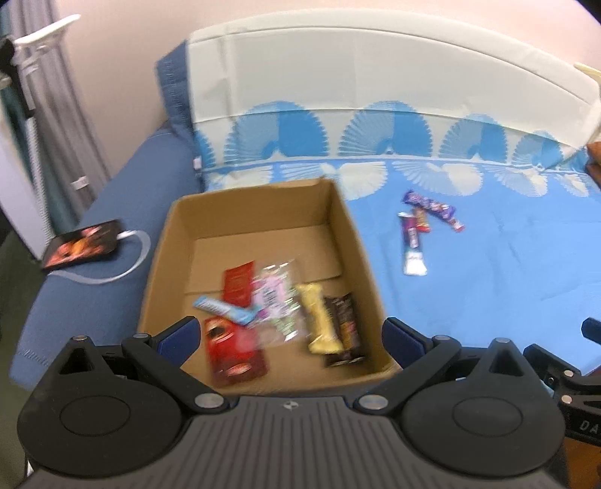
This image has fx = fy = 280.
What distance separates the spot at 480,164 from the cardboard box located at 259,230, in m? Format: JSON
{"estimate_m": 0.689}

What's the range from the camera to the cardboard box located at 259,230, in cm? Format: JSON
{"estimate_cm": 52.9}

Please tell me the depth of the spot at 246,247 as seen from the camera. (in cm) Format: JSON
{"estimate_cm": 50.7}

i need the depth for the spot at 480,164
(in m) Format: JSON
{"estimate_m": 0.680}

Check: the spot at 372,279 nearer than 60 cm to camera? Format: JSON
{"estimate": true}

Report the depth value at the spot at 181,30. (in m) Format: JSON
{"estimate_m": 0.581}

